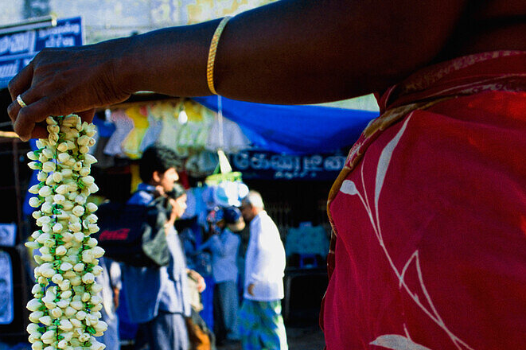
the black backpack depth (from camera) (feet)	16.1
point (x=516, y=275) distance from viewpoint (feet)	6.7
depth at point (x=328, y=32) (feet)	7.0
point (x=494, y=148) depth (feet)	6.8
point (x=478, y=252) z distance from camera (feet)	6.8
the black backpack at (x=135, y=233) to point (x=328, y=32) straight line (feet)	9.6
